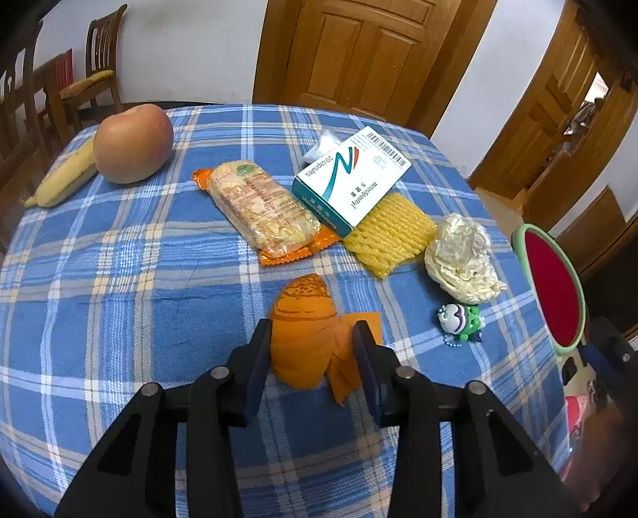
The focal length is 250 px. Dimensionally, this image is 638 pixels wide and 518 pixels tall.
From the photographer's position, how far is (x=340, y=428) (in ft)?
0.34

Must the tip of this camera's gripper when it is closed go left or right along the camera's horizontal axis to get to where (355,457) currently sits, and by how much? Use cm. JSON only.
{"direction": "right", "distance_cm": 2.1}

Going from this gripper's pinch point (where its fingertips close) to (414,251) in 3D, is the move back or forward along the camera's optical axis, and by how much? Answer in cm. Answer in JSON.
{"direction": "forward", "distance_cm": 3.6}

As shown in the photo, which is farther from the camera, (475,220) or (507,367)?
(475,220)

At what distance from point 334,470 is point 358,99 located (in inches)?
60.91

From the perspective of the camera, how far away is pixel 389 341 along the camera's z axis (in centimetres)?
13.7

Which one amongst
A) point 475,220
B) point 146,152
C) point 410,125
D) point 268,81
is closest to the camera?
point 146,152

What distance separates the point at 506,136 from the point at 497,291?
139.4 centimetres

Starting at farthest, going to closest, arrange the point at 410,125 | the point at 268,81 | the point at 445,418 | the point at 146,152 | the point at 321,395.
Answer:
the point at 410,125 > the point at 268,81 > the point at 146,152 > the point at 321,395 > the point at 445,418

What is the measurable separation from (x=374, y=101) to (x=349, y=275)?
1430mm

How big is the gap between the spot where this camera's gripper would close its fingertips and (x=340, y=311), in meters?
0.02

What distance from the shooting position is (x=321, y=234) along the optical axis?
0.15 metres

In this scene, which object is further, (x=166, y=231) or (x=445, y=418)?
(x=166, y=231)

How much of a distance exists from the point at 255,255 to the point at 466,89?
1311mm

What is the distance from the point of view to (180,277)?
0.13 m

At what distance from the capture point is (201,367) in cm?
10.6

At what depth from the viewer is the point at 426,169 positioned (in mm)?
271

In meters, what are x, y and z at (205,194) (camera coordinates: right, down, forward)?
(-0.083, -0.053, 0.167)

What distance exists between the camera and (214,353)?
112mm

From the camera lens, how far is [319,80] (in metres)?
1.13

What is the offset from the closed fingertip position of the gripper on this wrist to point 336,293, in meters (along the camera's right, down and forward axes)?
(0.012, -0.017, 0.017)

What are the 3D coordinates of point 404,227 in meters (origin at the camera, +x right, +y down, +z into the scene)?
(0.067, -0.027, 0.175)

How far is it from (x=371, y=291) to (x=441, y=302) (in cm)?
5.8

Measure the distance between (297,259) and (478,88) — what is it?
1.32 m

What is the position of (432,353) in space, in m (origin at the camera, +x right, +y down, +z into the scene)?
(0.075, 0.058, 0.138)

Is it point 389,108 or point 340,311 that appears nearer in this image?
point 340,311

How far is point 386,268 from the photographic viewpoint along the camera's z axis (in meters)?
0.15
